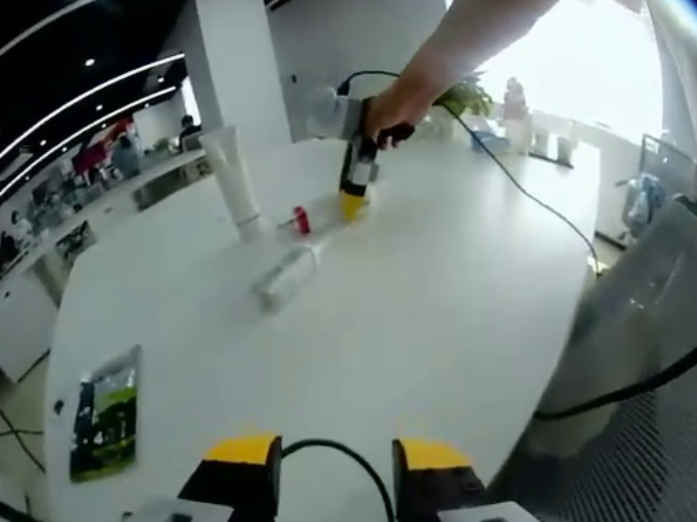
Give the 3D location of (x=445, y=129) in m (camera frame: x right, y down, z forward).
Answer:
(0.351, -0.494, 0.951)

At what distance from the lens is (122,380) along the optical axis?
0.762 feet

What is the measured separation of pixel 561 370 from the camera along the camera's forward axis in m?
0.184

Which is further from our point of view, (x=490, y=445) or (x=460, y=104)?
(x=460, y=104)

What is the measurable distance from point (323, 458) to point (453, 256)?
0.866 feet

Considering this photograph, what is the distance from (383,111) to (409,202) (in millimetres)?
179

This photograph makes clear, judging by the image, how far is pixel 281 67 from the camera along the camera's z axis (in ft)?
9.830

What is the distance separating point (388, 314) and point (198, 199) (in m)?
0.718

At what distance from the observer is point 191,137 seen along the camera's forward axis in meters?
3.206

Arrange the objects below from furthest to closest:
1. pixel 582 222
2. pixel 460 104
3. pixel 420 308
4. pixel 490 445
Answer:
pixel 460 104 → pixel 582 222 → pixel 420 308 → pixel 490 445

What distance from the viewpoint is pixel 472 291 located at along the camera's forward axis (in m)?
0.281

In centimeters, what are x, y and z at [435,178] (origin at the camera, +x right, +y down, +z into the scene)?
(18.2, -17.8, 58.1)

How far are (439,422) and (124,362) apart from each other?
1.135 feet

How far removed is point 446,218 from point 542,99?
7.045ft

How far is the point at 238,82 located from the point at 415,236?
2.639m

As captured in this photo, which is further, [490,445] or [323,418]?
[323,418]

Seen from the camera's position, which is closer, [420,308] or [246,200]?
[420,308]

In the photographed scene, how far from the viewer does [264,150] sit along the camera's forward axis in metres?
2.609

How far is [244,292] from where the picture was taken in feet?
1.093

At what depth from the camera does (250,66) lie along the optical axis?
2166 millimetres

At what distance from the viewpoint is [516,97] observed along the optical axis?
72.4 centimetres

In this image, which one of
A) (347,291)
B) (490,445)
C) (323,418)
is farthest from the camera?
(347,291)

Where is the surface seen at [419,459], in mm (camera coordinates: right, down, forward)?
(26, 69, 83)
